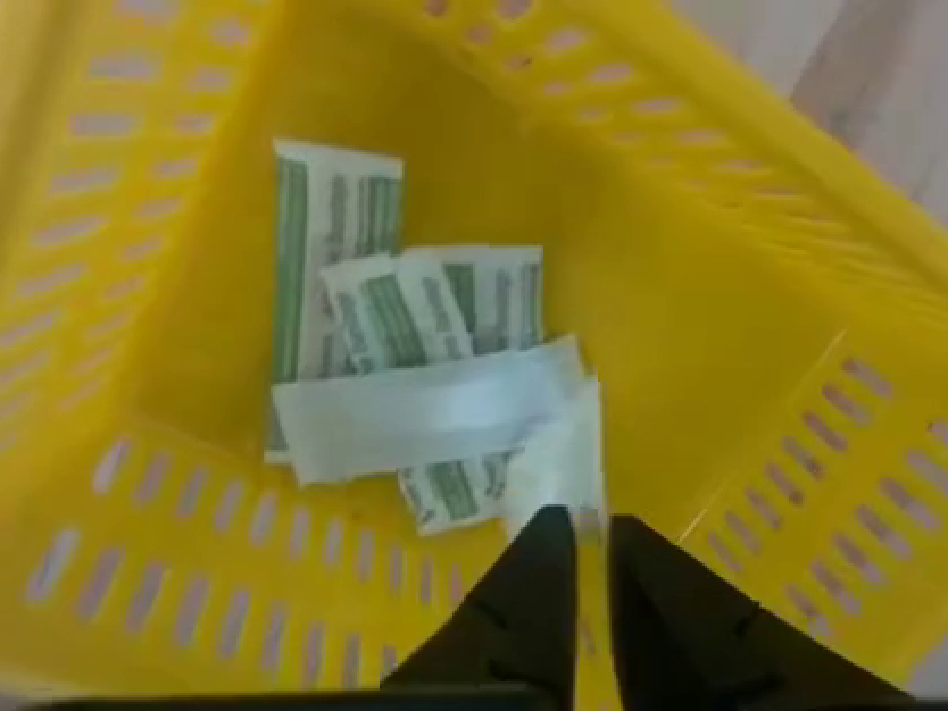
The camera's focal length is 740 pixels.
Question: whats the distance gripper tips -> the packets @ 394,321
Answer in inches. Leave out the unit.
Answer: 2.2

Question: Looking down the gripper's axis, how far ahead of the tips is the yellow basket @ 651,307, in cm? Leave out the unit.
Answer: 4.8

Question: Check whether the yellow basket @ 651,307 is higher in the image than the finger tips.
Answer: yes

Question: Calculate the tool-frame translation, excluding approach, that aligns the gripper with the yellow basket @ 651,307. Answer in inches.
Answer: right: 0.5, up: 1.0

